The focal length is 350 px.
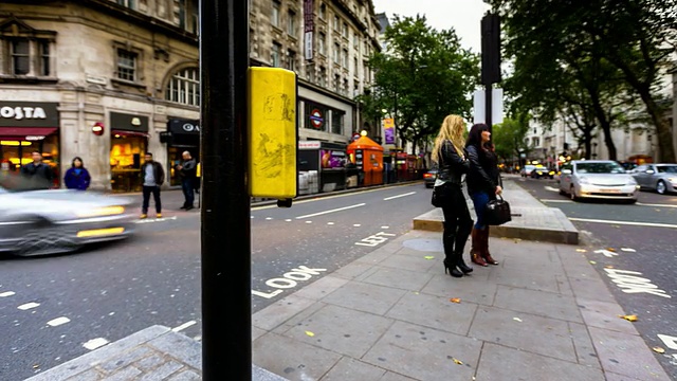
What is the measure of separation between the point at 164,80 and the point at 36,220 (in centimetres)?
1646

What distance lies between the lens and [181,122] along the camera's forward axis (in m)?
19.7

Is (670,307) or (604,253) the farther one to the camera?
(604,253)

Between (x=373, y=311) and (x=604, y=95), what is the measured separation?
129ft

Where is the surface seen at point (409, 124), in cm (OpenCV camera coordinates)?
(760, -704, 3738)

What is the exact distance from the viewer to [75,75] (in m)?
16.0

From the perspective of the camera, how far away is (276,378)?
1.97 meters

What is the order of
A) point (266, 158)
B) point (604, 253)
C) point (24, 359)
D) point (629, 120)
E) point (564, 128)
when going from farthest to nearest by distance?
point (564, 128) → point (629, 120) → point (604, 253) → point (24, 359) → point (266, 158)

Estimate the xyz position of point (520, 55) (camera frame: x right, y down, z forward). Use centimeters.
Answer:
(1263, -933, 2430)

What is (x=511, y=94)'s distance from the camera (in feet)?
96.1

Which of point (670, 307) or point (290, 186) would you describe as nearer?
point (290, 186)

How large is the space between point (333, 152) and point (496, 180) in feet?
52.1

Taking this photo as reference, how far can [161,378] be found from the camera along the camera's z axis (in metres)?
2.00

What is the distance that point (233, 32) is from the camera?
60.1 inches

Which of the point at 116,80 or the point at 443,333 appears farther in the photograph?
the point at 116,80

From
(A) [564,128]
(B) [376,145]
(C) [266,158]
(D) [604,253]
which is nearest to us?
(C) [266,158]

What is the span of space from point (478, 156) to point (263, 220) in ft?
19.7

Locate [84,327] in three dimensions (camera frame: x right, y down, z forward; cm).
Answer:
(-218, 117, 301)

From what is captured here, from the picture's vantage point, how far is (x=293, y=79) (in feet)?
5.57

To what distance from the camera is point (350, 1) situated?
3959 cm

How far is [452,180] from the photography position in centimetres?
414

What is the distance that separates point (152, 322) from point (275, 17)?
2953cm

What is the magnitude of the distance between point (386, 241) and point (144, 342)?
4.67 meters
